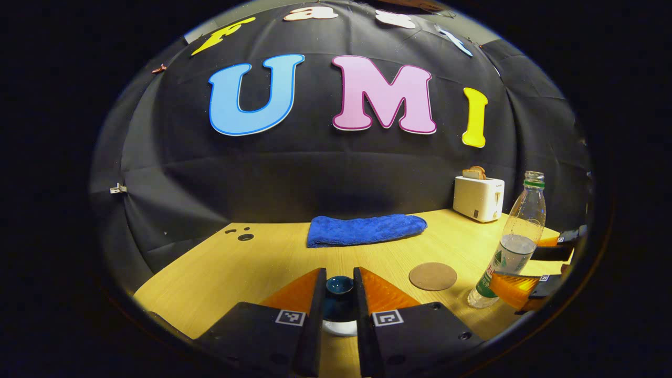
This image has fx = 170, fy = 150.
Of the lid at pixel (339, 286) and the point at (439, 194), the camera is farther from the point at (439, 194).
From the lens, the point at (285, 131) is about 17.6 inches away.
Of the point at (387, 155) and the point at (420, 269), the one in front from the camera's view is the point at (420, 269).
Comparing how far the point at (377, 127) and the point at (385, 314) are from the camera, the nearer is the point at (385, 314).
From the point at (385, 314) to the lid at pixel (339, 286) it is 2.3 inches.
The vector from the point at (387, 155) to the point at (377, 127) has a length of 4.1 inches.
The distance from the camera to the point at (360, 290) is 3.9 inches.
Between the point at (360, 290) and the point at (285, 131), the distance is 18.7 inches.
